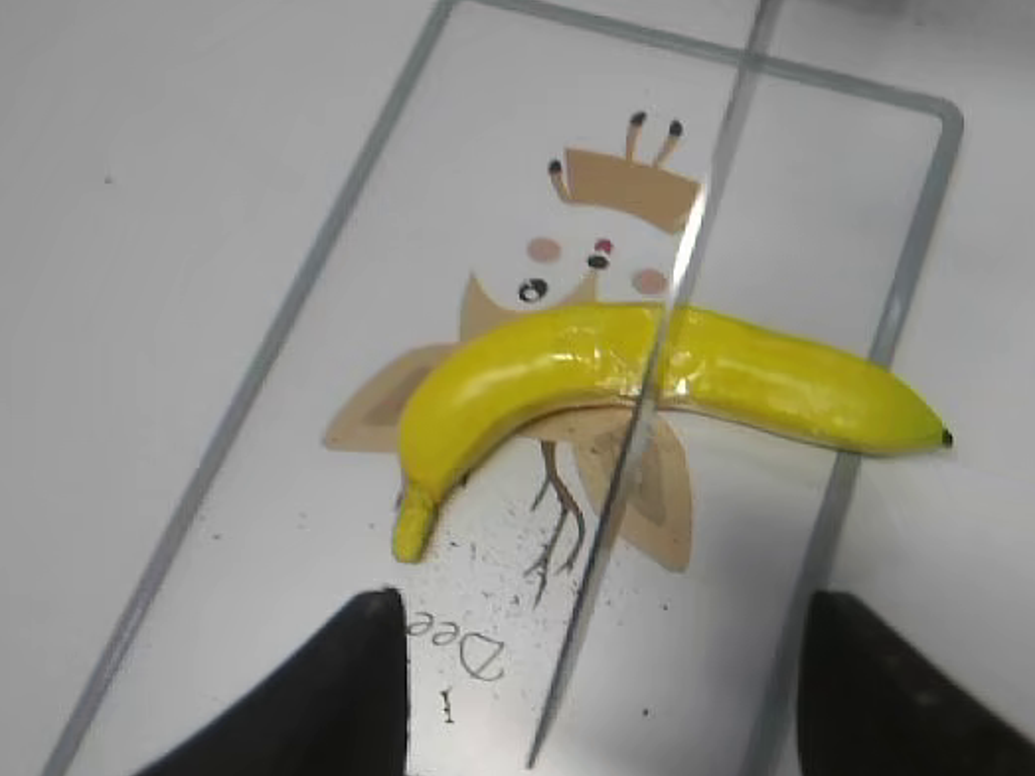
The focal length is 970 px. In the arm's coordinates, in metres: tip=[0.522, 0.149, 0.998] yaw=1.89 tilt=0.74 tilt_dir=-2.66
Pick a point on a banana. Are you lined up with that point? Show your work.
Banana: pixel (540, 370)
Spot straight below the gripper: (683, 742)
Error right in the picture ≈ -0.041 m
Error up in the picture ≈ 0.114 m
Picture right, in the arm's axes = (cos(yaw), sin(yaw)) = (cos(1.89), sin(1.89)) = (-0.314, 0.949)
Picture up, in the arm's axes = (-sin(yaw), cos(yaw)) = (-0.949, -0.314)
Move = error right × picture right + error up × picture up = -0.041 × (-0.314, 0.949) + 0.114 × (-0.949, -0.314) = (-0.095, -0.075) m
Target = tip + move = (0.522, 0.149) + (-0.095, -0.075) = (0.427, 0.074) m
Length of the move = √((-0.095)² + (-0.075)²) = 0.121 m
Lined up (within 0.02 m)? 0.121 ≥ 0.02, so no
